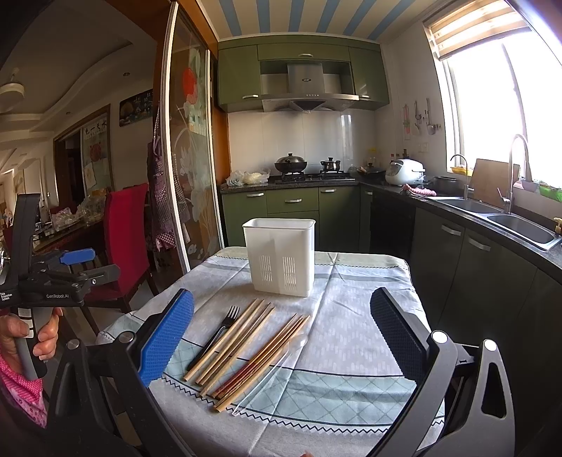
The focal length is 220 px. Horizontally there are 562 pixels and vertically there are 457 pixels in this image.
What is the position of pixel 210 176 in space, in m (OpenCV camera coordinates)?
(-0.571, -0.464, 1.697)

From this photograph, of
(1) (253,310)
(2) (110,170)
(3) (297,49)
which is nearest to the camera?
(1) (253,310)

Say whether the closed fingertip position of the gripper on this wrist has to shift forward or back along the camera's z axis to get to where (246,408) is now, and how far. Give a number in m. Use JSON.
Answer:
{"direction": "forward", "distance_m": 0.081}

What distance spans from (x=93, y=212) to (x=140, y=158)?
1192 millimetres

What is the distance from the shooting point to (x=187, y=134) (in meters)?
1.179

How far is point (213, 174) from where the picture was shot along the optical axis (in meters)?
1.740

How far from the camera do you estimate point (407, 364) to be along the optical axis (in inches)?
2.63

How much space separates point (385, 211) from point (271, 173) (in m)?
1.340

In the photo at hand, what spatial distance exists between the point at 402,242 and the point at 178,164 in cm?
141.4

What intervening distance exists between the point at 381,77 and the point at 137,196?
245.7 centimetres

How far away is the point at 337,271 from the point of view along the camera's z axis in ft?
1.769

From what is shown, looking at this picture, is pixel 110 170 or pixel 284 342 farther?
pixel 110 170

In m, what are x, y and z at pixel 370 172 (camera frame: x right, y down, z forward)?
(0.888, -0.584, 1.917)

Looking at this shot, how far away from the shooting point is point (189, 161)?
48.69 inches

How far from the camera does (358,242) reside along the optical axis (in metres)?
2.060

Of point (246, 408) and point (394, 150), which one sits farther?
point (394, 150)

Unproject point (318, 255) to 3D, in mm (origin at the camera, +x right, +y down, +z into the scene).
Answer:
(119, 70, 646)

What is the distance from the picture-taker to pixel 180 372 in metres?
0.261

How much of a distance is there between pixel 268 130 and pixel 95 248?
6.961ft

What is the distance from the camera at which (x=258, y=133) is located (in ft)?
7.290

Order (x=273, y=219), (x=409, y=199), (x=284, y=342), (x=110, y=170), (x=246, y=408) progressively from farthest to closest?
(x=110, y=170), (x=409, y=199), (x=273, y=219), (x=284, y=342), (x=246, y=408)

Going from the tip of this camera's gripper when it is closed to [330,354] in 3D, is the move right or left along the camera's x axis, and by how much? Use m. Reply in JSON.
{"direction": "right", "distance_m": 0.079}

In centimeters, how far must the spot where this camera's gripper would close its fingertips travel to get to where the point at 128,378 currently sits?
9.8

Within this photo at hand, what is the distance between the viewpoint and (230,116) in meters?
2.157

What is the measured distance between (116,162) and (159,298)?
2874 millimetres

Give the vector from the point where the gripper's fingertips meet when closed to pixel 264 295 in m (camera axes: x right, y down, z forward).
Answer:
(-0.034, 0.104, 0.337)
